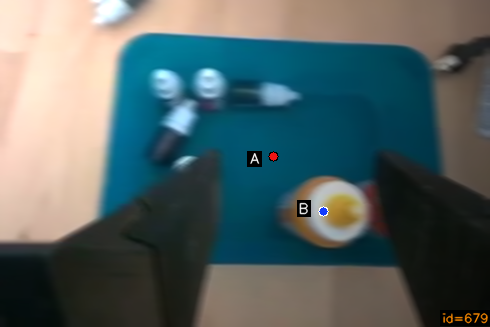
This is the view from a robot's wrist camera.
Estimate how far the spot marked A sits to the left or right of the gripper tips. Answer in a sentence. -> That's 0.4 centimeters left.
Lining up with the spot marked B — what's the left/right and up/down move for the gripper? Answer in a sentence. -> The offset is 1.6 centimeters right and 4.5 centimeters down.
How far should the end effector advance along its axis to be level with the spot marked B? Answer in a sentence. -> That'd be 5.0 centimeters.
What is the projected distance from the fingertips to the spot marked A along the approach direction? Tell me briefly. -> Roughly 14.9 centimeters.
